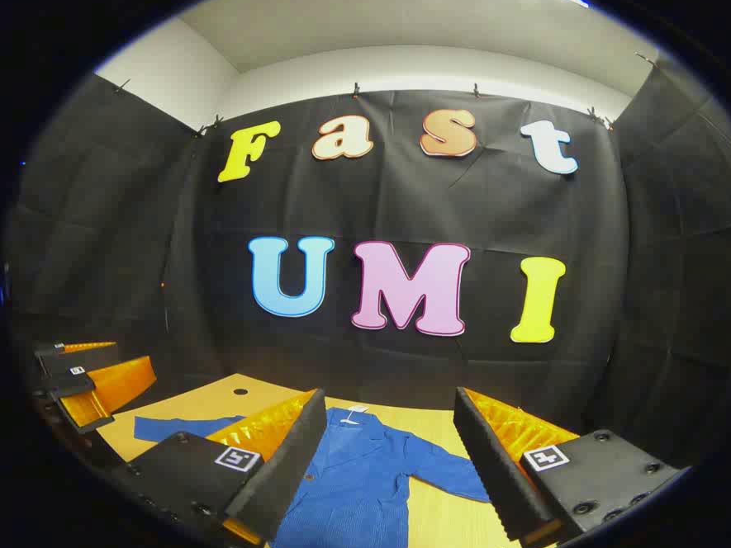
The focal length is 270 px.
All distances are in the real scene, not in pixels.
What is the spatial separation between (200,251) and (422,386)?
3.525 feet

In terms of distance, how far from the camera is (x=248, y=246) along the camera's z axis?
93.4 centimetres

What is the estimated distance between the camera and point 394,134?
2.671ft

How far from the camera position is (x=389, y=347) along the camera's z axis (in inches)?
31.98

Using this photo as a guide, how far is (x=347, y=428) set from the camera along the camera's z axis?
0.62 meters

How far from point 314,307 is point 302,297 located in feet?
0.18

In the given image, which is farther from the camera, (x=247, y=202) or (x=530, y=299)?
(x=247, y=202)

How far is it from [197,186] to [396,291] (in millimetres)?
980

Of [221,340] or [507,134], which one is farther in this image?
[221,340]

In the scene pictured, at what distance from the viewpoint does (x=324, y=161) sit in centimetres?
87.5

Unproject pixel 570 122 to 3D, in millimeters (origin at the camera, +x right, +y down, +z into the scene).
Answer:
(771, -686, 623)

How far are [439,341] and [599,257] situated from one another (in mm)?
636

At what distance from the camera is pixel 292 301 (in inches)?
35.18

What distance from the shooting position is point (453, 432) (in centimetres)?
59.5

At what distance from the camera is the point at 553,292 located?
673mm

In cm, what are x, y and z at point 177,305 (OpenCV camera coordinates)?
(-78.1, 13.9, 88.5)

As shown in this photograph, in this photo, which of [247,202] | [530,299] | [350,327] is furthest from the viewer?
[247,202]

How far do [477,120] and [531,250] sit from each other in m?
0.56

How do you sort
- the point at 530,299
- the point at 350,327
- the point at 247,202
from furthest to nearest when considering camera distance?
the point at 247,202, the point at 350,327, the point at 530,299

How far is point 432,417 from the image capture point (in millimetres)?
705

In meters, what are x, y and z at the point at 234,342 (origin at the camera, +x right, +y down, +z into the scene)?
(-0.538, 0.309, 0.959)

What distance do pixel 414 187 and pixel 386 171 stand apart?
0.12 meters

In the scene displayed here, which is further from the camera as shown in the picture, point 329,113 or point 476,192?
point 329,113
